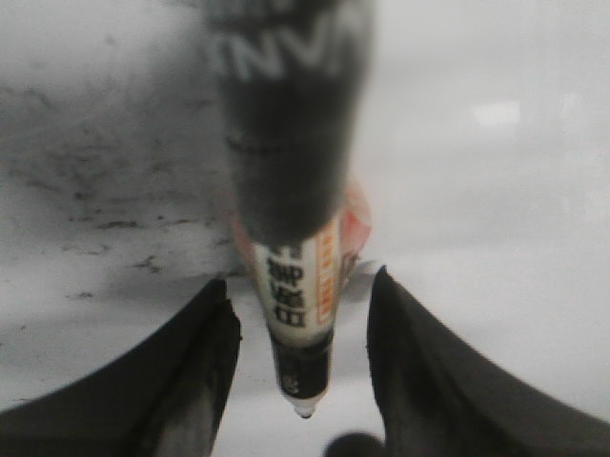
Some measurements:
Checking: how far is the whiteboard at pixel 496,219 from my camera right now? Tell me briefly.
Looks like 0.11 m.
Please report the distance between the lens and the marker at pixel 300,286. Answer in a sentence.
The depth is 0.09 m.
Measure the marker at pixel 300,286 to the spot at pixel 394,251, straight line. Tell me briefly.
About 0.04 m, straight-line.
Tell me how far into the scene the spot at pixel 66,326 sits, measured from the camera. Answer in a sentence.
I'd estimate 0.14 m.
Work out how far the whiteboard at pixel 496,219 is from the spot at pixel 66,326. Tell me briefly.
Close to 0.12 m.
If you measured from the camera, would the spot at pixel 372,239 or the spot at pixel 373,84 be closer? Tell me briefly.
Closer: the spot at pixel 373,84
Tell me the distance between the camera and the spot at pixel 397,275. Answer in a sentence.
It's 0.13 m away.
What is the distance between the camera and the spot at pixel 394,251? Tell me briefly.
Maybe 0.12 m.
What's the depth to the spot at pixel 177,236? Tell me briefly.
0.11 m, roughly.
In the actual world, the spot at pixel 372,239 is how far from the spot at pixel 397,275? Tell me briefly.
0.02 m
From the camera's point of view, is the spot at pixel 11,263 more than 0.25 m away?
no
